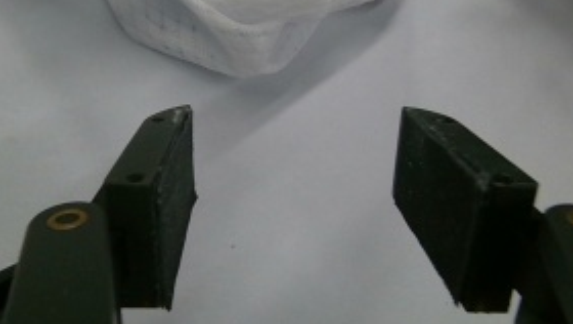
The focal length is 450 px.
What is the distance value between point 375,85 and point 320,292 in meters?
0.10

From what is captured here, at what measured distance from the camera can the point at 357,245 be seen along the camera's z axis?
172 millimetres

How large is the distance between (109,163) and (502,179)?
0.12m

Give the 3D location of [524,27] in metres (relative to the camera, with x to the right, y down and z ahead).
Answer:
(0.136, -0.077, 0.259)

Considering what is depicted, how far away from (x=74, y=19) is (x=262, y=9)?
0.08 m

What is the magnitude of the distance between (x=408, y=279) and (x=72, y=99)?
0.14 m

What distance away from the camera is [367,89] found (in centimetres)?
20.1

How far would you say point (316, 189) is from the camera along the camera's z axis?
17.4cm

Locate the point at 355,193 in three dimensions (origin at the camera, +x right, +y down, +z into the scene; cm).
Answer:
(2.7, 1.2, 17.9)

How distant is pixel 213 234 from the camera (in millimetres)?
153

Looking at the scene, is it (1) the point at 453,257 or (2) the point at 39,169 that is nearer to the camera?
(1) the point at 453,257

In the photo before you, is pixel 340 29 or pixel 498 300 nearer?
pixel 498 300

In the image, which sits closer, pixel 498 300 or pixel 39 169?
pixel 498 300

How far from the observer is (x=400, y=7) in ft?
0.75

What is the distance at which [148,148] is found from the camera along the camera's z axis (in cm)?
8.3

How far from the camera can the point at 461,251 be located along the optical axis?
0.264ft

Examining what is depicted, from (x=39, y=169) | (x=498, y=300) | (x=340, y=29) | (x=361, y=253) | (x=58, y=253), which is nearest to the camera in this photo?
(x=58, y=253)

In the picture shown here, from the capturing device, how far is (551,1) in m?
0.28

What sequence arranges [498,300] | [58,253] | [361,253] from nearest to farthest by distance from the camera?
1. [58,253]
2. [498,300]
3. [361,253]

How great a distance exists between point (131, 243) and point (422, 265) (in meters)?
0.13

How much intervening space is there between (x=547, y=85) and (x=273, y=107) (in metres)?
0.16

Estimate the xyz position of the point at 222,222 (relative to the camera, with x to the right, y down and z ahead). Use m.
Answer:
(-0.023, 0.021, 0.155)

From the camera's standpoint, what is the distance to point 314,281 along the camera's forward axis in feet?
0.53
